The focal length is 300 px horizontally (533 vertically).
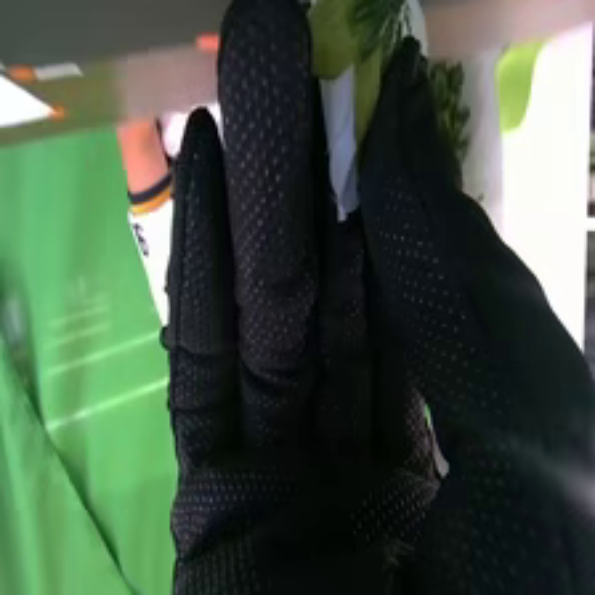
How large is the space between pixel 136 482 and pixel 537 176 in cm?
315.3

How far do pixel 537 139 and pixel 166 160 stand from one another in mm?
2989

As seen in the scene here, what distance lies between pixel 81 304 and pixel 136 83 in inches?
41.47

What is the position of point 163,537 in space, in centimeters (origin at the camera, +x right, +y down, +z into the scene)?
(-57.3, 57.0, 124.6)

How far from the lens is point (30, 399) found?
1025 millimetres

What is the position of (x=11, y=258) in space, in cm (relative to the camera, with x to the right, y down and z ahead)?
(-96.0, -6.8, 99.1)

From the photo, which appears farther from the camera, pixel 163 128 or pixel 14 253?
pixel 14 253

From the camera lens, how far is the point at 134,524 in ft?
3.915

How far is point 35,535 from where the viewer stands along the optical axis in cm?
106.8

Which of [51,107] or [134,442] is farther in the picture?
[134,442]

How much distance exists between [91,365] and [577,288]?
3.853 meters

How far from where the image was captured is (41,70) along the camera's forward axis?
0.181 metres

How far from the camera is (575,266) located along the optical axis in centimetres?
280.8

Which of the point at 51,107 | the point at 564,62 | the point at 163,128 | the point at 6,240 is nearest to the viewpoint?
the point at 51,107

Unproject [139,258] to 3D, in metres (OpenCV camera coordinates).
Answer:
(-0.595, -0.076, 1.103)

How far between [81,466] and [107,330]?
11.90 inches

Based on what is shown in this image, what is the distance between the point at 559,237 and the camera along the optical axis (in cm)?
268.9

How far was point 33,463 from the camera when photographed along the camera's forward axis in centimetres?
104.2

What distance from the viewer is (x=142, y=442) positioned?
1170mm

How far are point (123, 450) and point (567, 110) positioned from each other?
3.539 metres

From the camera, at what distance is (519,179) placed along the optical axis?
2.463m

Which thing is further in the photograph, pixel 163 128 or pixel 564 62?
pixel 564 62

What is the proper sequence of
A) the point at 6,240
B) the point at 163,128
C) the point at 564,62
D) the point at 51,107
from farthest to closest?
1. the point at 564,62
2. the point at 6,240
3. the point at 163,128
4. the point at 51,107
